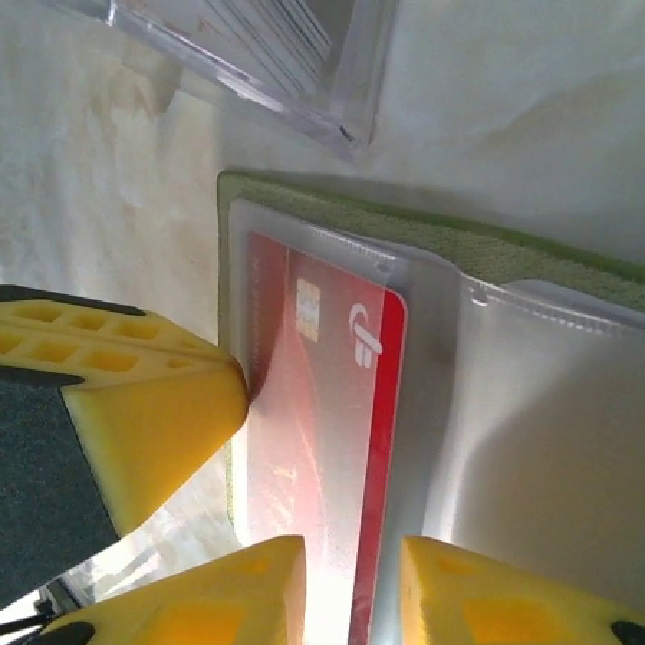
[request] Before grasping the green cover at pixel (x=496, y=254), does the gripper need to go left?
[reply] No.
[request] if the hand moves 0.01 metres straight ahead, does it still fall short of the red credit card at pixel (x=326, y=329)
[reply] Yes.
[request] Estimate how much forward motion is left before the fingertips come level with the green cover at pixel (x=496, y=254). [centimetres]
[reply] 1.7 centimetres.
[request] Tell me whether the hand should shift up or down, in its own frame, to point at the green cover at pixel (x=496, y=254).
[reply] Up.
